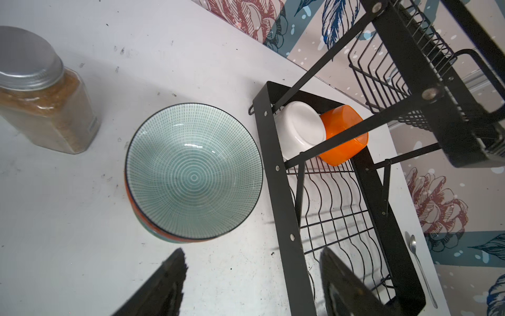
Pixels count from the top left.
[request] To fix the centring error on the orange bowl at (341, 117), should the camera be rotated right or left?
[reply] Right.
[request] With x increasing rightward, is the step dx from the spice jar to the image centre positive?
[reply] Yes.
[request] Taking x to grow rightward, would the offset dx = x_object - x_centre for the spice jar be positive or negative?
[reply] Negative.
